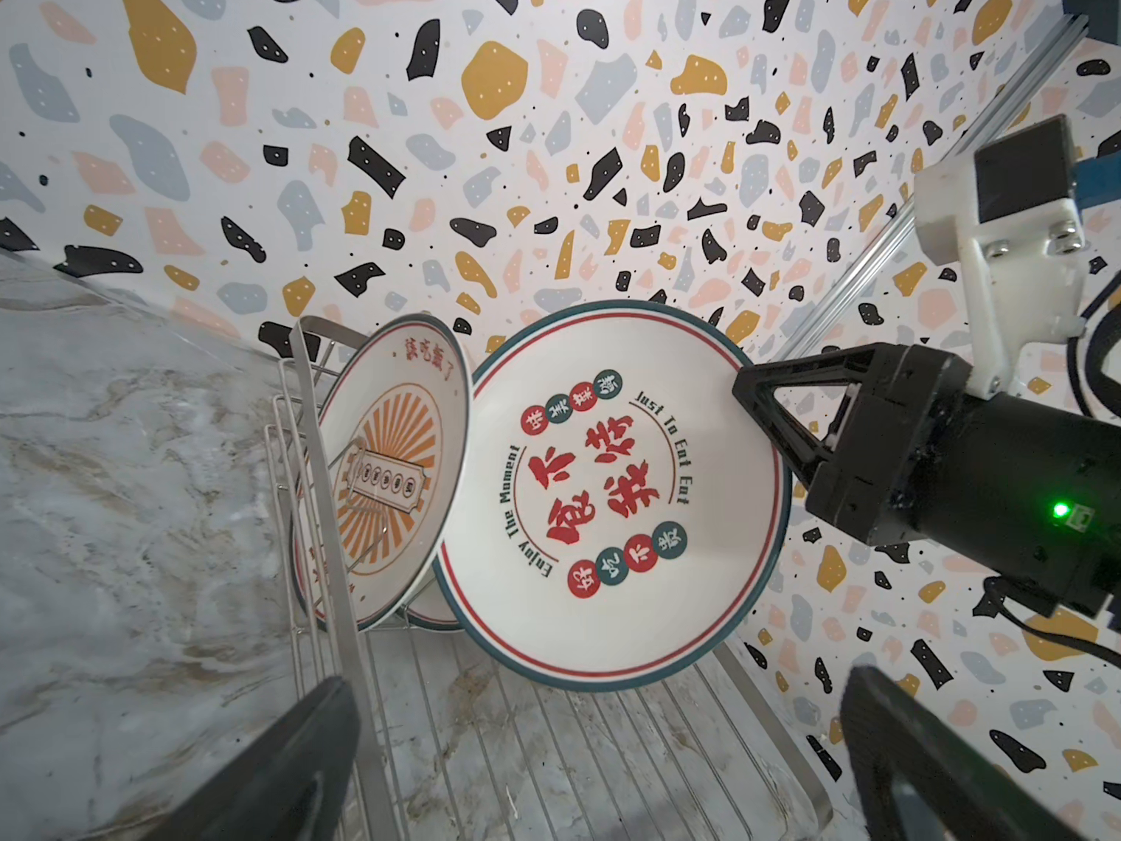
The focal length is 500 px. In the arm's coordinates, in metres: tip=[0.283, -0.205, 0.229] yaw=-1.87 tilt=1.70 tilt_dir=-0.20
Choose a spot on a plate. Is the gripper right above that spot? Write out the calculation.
Plate: pixel (611, 493)
Spot straight below the gripper: below the image
Gap right in the image ≈ 0.037 m
Gap up in the image ≈ 0.186 m
Image right, in the arm's axes = (cos(yaw), sin(yaw)) = (cos(-1.87), sin(-1.87)) = (-0.295, -0.956)
Image up, in the arm's axes = (-sin(yaw), cos(yaw)) = (0.956, -0.295)
Move = gap right × image right + gap up × image up = 0.037 × (-0.295, -0.956) + 0.186 × (0.956, -0.295) = (0.167, -0.090) m
New position = tip + move = (0.283, -0.205) + (0.167, -0.090) = (0.450, -0.295) m
Distance to move = √(0.167² + (-0.090)²) = 0.190 m
Lined up (within 0.02 m)? 0.190 ≥ 0.02, so no
